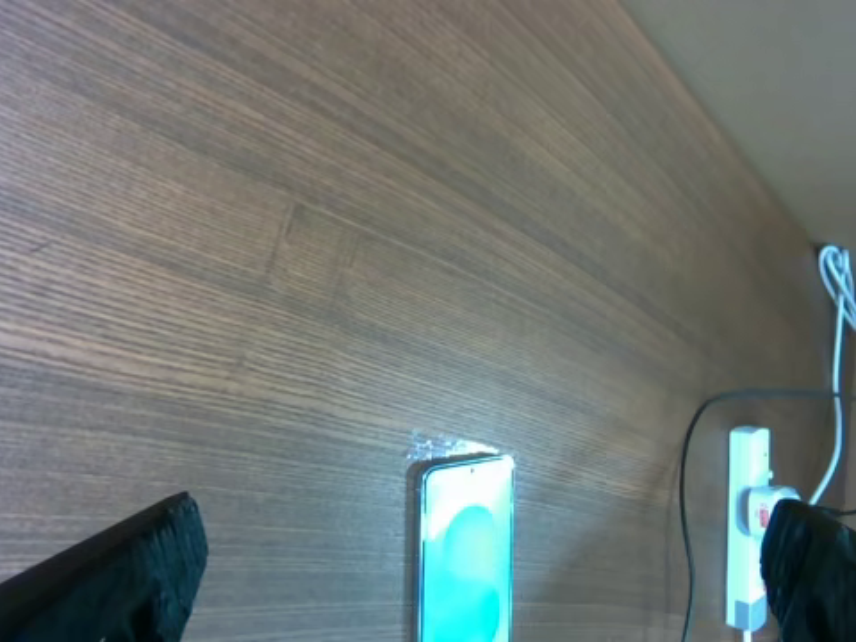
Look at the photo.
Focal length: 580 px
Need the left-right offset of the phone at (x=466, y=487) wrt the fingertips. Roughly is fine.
15 millimeters left.
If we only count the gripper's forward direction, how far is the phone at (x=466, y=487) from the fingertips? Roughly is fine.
About 191 millimeters.
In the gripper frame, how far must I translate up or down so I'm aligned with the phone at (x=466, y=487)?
164 millimeters down.
